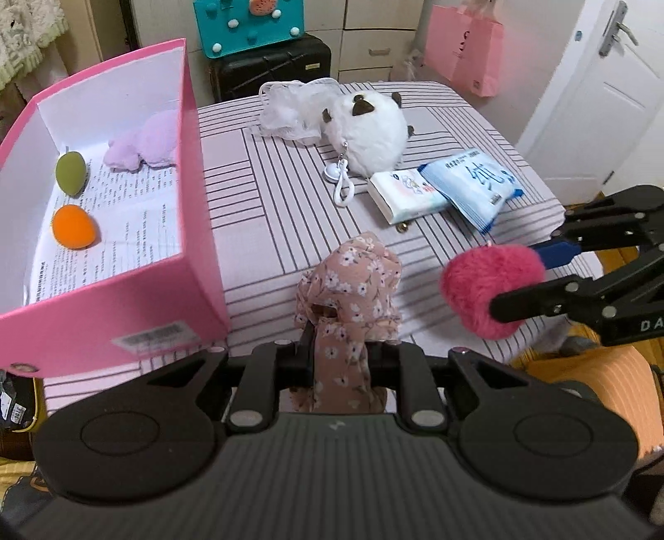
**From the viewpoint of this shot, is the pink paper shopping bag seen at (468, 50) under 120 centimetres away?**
yes

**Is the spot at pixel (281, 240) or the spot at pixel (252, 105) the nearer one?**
spot at pixel (281, 240)

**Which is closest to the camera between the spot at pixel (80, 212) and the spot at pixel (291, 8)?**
spot at pixel (80, 212)

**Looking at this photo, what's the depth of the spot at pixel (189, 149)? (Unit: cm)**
18.3

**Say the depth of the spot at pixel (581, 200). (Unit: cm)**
127.2

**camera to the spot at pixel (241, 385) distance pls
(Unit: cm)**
7.5

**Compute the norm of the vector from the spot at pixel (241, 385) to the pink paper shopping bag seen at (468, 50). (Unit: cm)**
106.7

